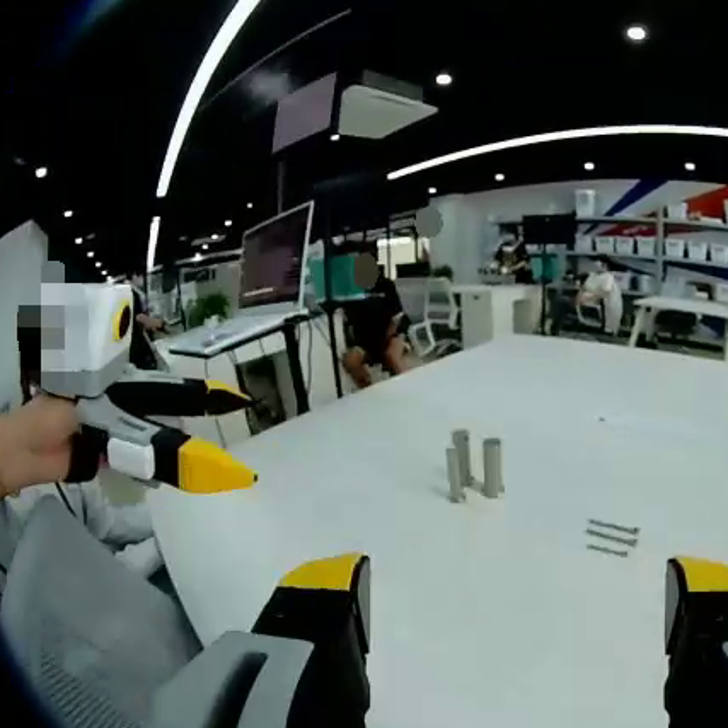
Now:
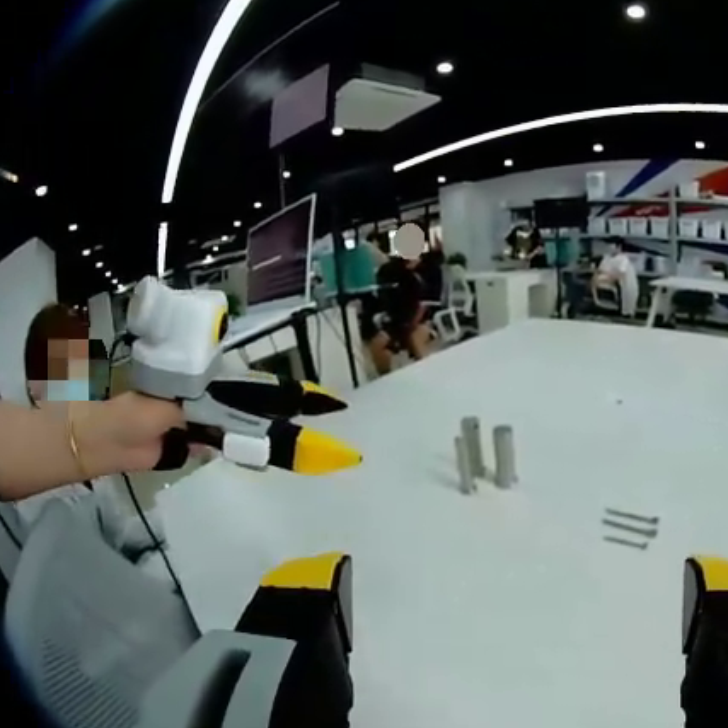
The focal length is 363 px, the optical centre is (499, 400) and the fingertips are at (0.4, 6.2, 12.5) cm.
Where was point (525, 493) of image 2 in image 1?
[512, 503]
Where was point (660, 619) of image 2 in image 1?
[641, 622]
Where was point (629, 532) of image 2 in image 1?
[611, 541]
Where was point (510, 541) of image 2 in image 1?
[499, 548]
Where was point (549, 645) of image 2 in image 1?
[538, 646]
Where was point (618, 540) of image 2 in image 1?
[600, 549]
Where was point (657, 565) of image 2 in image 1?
[637, 573]
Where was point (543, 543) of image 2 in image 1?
[530, 550]
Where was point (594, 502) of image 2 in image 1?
[578, 512]
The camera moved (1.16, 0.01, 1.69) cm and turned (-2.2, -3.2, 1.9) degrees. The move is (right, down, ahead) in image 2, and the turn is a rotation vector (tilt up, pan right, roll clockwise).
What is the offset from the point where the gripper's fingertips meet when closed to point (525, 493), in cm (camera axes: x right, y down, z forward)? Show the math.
Same point in image 1: (512, 503)
Lens distortion: too large to triangulate
Estimated depth ≈ 35.8 cm
Right of the camera ≈ 2.6 cm
Down from the camera ≈ 9.4 cm
From the fingertips = (right, down, depth) − fingertips = (2.6, 9.4, 35.8) − (0.4, 6.2, 12.5) = (2.2, 3.2, 23.3) cm
Between the fingers? no
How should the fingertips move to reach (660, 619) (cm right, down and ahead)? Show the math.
Same point in image 1: (641, 622)
Lens distortion: noticeable, but triangulation still works here
Without the rotation = (641, 622) rotated by (2.2, 3.2, -1.9) degrees = (669, 603)
Parallax in y = 603 − 619 = -16 px
Pixels from centre = 603 − 400 = 203 px
Depth = (focal length × move down − pixels from centre × move ahead) ÷ parallax = (363 × 0.01 − 203 × 1.69) ÷ (-16) = (3.63 − 343.07) ÷ (-16) = -339.44 ÷ (-16) = 21.2 cm
Right of the camera ≈ 11.8 cm
Down from the camera ≈ 16.1 cm
From the fingertips = (right, down, depth) − fingertips = (11.8, 16.1, 21.2) − (0.4, 6.2, 12.5) = (11.4, 9.9, 8.7) cm
Between the fingers? no
